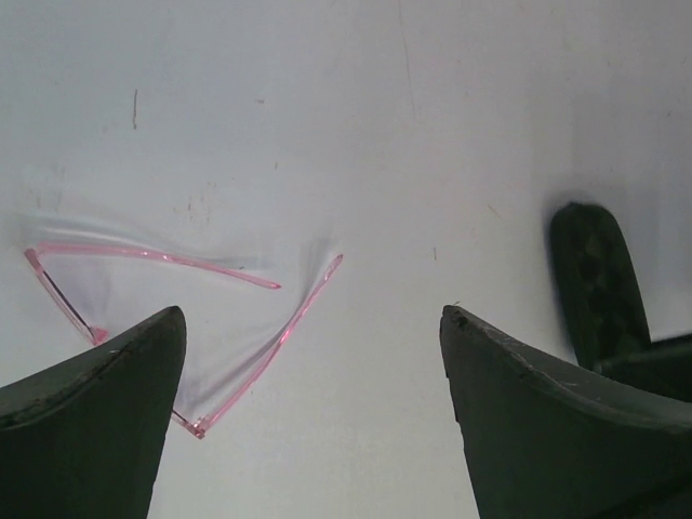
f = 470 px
Estimate the real-world distance between the point at column 40, row 29 and the point at column 282, row 305.
a: 86.4 centimeters b: 45.0 centimeters c: 23.4 centimeters
c
For this image, determine the depth of the point at column 597, row 25.
a: 84.2 centimeters b: 44.8 centimeters
b
So how far away from us is the point at column 243, row 183 in this picture?
a: 9.4 centimeters b: 32.0 centimeters c: 17.3 centimeters d: 59.0 centimeters
b
Has the point at column 282, row 305 got more than 70 centimeters of space between it and the camera?
a: No b: Yes
a
Camera-to-point at column 218, row 460 range?
a: 48.3 centimeters b: 118.9 centimeters c: 30.7 centimeters d: 75.8 centimeters
c
Measure the point at column 597, row 25 to the point at column 243, row 183, straight line.
a: 37.1 centimeters b: 11.1 centimeters c: 20.3 centimeters
a
